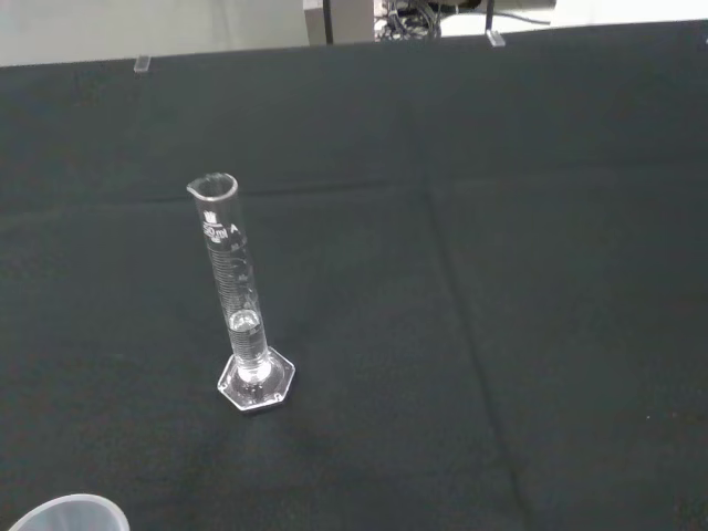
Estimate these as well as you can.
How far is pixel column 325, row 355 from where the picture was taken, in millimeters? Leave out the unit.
565

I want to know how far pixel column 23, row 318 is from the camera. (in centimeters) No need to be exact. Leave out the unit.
60

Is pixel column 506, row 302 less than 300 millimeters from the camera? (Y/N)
N.

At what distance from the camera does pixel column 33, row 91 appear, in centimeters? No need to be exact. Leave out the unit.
89

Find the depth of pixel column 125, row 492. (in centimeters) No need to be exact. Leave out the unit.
48

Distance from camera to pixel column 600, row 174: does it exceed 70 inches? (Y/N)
N.

